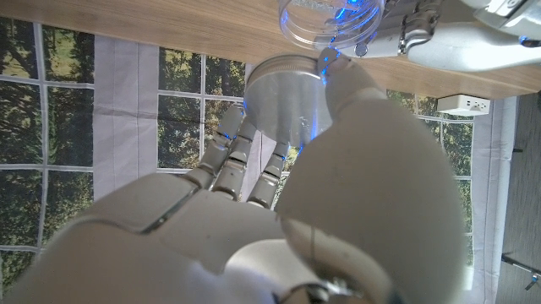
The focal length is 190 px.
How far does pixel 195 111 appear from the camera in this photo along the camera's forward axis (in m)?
0.53

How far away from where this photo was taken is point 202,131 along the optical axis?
53.5 centimetres

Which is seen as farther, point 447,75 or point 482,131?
point 482,131

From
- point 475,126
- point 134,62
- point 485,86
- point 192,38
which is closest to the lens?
point 192,38

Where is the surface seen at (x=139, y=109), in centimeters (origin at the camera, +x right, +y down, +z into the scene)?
(-36.0, -12.2, 50.5)

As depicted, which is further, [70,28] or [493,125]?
[493,125]

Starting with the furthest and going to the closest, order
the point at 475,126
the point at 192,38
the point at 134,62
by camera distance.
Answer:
the point at 475,126 → the point at 134,62 → the point at 192,38

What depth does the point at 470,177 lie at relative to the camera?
2.319 ft

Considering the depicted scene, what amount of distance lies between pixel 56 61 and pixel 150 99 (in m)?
0.23

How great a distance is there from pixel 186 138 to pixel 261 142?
0.693 feet

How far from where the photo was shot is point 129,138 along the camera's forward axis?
50.5cm

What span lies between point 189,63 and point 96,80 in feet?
0.77

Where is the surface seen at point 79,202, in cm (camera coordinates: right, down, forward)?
(-50.9, 10.5, 49.4)

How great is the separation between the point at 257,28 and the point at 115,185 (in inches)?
20.23

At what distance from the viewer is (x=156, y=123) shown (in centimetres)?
51.4

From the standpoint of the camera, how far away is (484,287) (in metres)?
0.75

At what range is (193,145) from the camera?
1.749 ft

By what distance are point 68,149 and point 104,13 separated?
328mm

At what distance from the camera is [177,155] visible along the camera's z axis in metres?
0.53

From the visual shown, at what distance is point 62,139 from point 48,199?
0.481 feet

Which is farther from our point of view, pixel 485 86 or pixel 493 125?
pixel 493 125

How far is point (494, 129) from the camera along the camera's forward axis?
709 mm

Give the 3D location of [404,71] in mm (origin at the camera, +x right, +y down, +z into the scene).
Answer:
(351, -217, 508)
